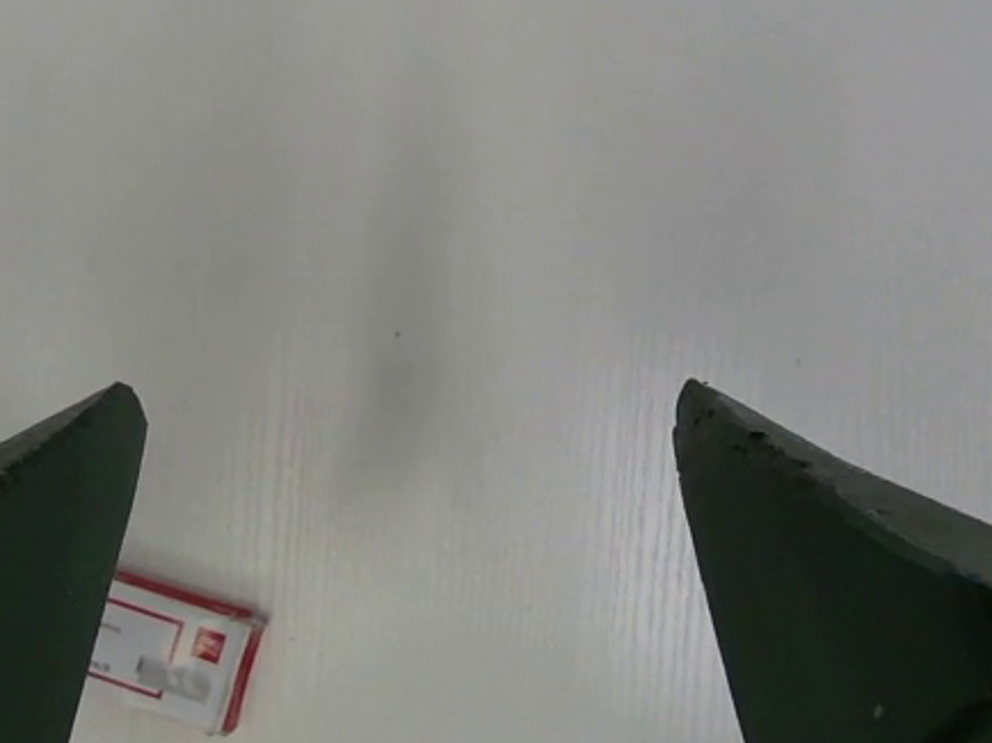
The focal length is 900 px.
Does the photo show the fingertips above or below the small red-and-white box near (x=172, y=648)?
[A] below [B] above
[B]
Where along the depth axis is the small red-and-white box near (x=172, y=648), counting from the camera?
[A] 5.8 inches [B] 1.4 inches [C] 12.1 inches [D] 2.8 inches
[C]
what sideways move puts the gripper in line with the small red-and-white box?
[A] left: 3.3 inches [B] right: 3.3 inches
[A]
